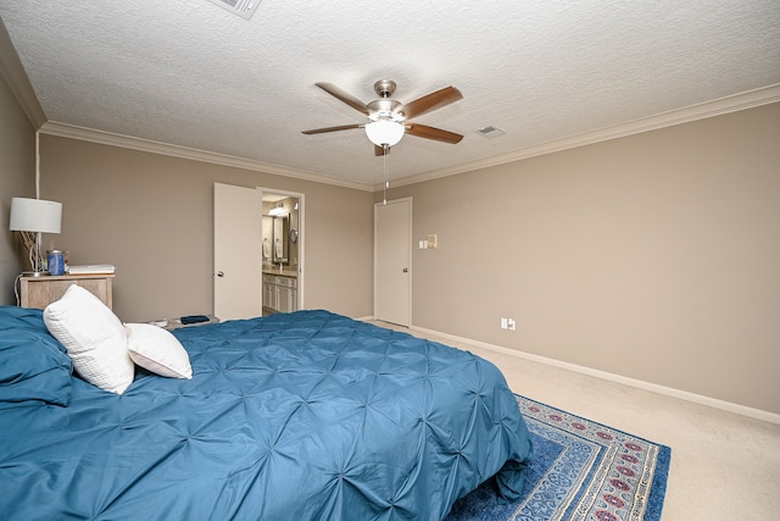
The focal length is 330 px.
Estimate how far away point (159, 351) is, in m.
1.41
